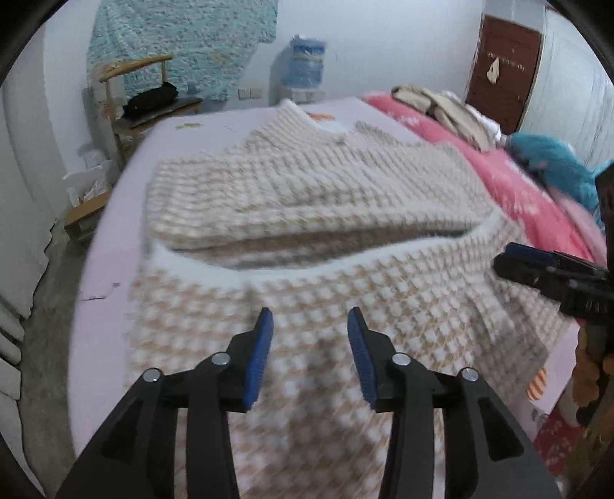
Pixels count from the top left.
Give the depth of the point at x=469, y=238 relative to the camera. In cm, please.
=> 20.3 centimetres.
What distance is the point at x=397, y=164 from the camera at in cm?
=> 27.8 centimetres.
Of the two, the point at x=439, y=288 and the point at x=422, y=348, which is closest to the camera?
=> The point at x=422, y=348.
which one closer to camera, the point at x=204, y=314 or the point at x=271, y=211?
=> The point at x=204, y=314.
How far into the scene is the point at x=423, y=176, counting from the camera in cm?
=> 27.0 centimetres.
